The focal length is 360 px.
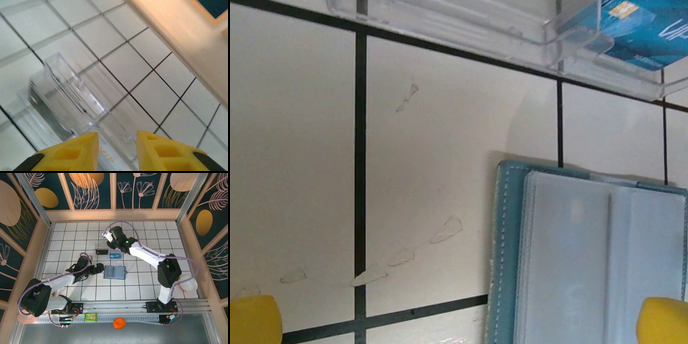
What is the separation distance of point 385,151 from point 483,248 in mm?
57

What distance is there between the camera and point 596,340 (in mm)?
171

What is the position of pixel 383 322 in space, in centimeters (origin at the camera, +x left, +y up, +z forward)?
(2.6, -5.2, 12.2)

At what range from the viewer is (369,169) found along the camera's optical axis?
0.402ft

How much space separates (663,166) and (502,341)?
0.159 metres

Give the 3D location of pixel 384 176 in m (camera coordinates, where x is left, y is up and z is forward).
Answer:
(0.026, -0.002, 0.126)

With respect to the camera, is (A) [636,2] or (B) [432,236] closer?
(B) [432,236]

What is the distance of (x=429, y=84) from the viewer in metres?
0.138

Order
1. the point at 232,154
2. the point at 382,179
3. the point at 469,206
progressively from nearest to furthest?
the point at 232,154
the point at 382,179
the point at 469,206

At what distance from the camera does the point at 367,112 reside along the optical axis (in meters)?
0.123

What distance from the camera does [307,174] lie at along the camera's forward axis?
4.38 inches

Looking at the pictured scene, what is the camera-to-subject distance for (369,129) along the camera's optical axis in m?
0.123

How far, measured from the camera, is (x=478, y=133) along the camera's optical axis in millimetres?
149

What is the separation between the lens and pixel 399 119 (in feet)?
0.427

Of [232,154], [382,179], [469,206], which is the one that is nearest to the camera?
[232,154]

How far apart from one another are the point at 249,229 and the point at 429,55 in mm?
86

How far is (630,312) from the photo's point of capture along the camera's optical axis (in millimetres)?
188

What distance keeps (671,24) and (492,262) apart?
14.2cm

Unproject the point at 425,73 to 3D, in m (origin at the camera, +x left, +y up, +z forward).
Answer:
(0.013, 0.037, 0.137)

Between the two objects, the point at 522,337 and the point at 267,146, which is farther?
the point at 522,337

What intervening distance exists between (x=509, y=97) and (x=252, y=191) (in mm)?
107

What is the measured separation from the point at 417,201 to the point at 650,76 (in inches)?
6.96

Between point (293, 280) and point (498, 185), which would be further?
point (498, 185)
